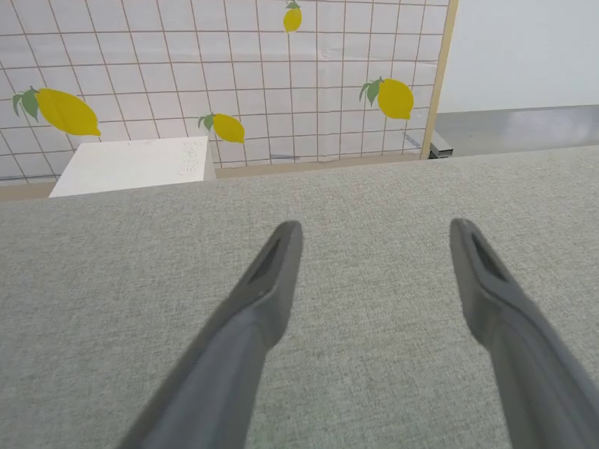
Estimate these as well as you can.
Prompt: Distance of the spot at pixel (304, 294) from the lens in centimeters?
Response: 17.9 centimetres

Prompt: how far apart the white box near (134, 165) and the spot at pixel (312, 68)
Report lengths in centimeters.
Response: 35.6 centimetres

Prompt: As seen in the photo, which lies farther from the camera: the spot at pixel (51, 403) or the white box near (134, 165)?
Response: the white box near (134, 165)

